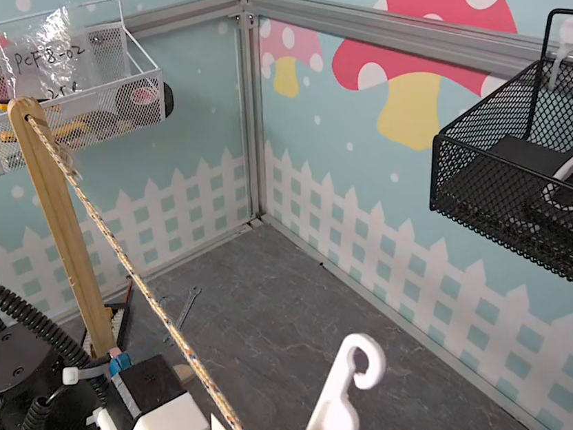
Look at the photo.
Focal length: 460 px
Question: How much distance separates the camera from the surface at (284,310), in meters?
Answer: 0.814 m, roughly.

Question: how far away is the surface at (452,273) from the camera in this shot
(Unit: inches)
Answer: The depth is 28.4 in.

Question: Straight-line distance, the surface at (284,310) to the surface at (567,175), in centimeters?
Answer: 49.2 cm or so.

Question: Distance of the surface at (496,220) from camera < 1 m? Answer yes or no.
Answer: Yes.

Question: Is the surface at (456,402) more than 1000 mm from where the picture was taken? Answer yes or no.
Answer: No.

